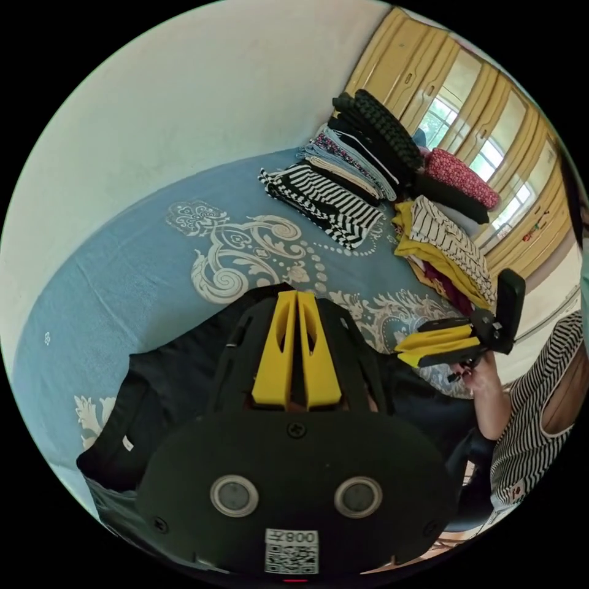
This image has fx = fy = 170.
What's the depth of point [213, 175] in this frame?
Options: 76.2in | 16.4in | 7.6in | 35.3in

16.4in

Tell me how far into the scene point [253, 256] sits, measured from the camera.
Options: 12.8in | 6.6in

12.8in

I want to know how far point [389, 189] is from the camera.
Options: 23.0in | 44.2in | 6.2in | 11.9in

23.0in

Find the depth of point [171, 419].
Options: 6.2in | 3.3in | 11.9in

6.2in

